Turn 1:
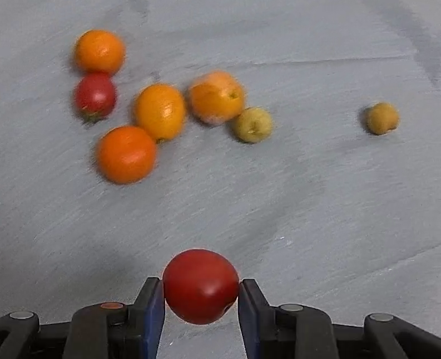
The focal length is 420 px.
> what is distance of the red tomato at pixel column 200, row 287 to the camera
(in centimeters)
14 cm or so.
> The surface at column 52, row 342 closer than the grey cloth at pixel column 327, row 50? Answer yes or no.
Yes.
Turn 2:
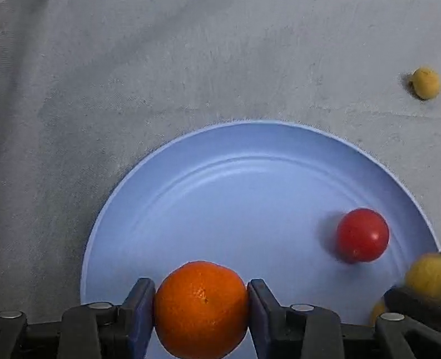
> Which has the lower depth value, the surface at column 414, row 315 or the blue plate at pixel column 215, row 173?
The surface at column 414, row 315, I think.
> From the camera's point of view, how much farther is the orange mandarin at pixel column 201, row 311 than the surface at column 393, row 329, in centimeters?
That's about 4 cm.
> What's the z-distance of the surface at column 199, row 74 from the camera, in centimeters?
About 29 cm.
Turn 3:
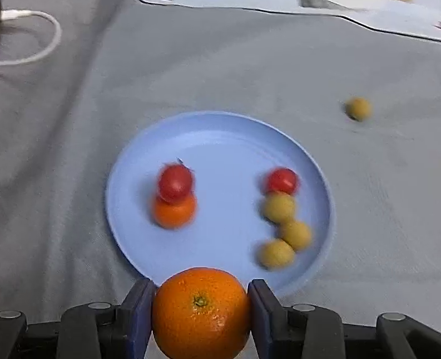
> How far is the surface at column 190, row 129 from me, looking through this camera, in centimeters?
The depth is 40 cm.
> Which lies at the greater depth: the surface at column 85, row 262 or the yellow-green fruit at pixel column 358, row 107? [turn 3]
The yellow-green fruit at pixel column 358, row 107 sits farther back.
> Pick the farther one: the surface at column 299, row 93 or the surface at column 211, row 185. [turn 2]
The surface at column 299, row 93 sits farther back.
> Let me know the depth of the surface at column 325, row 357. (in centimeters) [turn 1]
Close to 8 cm.
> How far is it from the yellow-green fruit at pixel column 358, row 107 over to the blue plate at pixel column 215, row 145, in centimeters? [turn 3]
Looks like 18 cm.
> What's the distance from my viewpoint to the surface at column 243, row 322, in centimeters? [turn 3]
Roughly 12 cm from the viewpoint.
